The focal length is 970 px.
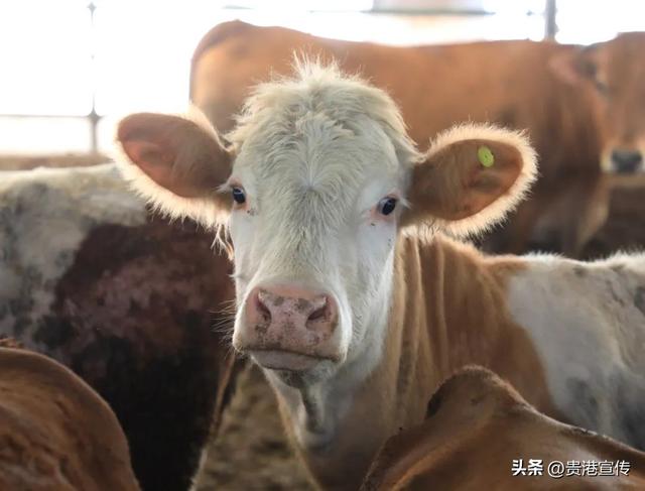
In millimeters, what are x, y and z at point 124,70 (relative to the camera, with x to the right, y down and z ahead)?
(-1003, -888, 4914)

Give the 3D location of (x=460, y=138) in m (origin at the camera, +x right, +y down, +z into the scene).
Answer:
(0.27, -0.21, 1.92)

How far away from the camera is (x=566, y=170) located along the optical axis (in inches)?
175

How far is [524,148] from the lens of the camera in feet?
6.23

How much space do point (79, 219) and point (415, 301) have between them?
36.9 inches

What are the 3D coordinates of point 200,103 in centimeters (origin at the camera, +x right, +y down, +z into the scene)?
(-56, -65, 443)

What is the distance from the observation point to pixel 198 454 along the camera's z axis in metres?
2.53

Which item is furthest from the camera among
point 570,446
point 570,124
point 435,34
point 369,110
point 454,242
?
point 435,34

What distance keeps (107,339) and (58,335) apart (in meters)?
0.12

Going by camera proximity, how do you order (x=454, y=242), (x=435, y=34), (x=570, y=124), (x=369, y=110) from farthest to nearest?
(x=435, y=34) > (x=570, y=124) > (x=454, y=242) > (x=369, y=110)

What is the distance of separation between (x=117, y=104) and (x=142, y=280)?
2576mm

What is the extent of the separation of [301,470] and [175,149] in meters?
1.25

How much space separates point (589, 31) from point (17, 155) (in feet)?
9.92

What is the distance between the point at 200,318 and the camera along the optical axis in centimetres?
250

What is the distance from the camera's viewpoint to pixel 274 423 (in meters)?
3.22

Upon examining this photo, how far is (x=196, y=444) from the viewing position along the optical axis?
2.52 metres

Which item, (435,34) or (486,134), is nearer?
(486,134)

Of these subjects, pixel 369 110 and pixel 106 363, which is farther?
pixel 106 363

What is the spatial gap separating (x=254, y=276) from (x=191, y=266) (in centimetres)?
87

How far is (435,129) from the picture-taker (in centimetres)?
442

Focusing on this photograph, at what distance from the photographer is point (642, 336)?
2217 millimetres

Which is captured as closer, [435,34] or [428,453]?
[428,453]

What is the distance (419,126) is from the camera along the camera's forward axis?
4449 mm
